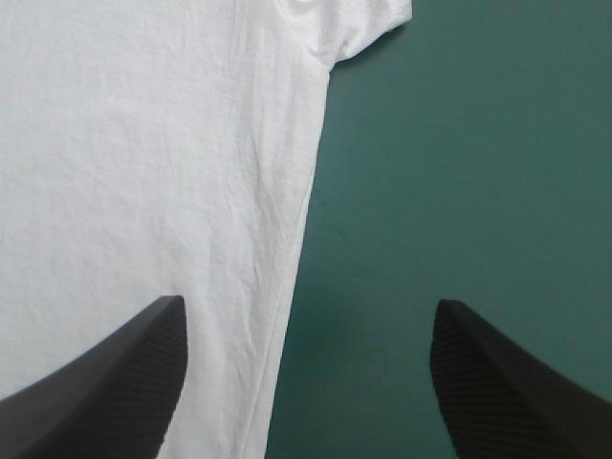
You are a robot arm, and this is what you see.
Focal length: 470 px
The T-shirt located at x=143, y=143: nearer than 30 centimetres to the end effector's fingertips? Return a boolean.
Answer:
true
